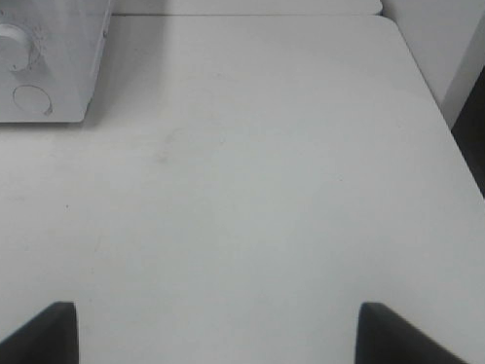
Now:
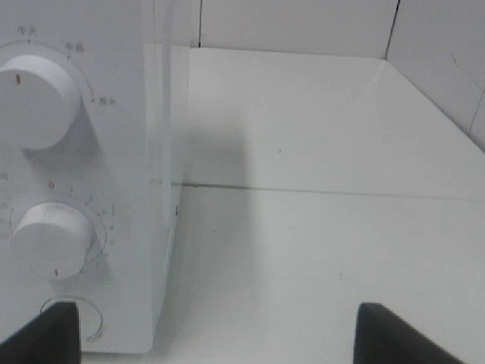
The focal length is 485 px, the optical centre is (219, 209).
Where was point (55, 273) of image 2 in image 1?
[14, 67]
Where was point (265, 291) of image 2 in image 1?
[165, 87]
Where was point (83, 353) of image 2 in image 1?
[44, 124]
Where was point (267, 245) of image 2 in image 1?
[172, 57]
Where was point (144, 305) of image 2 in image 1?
[73, 88]
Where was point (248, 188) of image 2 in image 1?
[165, 15]
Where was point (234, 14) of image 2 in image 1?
out of view
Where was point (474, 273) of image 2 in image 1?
[314, 68]
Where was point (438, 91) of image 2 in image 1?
out of view
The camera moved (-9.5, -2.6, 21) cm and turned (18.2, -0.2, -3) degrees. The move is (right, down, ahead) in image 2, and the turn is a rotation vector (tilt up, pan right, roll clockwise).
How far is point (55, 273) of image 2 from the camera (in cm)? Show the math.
Match in image 1: (14, 67)
Lens distortion: small
Corrected for the turn = (14, 67) rotated by (-18.2, 0.2, 3) degrees = (28, 215)
Parallax in y = 215 - 273 = -58 px
Pixels from centre = 215 - 209 = 6 px
Depth = (focal length × move down - pixels from centre × move ahead) / parallax = (485 × (-2.6) - 6 × 21) / (-58) = (-1261 - 126) / (-58) = -1387 / (-58) = 23.9 cm
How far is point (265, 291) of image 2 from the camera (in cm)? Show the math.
Match in image 1: (165, 87)
Lens distortion: small
Corrected for the turn = (165, 87) rotated by (-18.2, 0.2, 3) degrees = (171, 241)
Parallax in x = 171 - 265 = -94 px
Pixels from centre = 171 - 219 = -48 px
Depth = (focal length × move right - pixels from centre × move ahead) / parallax = (485 × (-9.5) - (-48) × 21) / (-94) = (-4607.5 - (-1008)) / (-94) = -3599.5 / (-94) = 38.3 cm
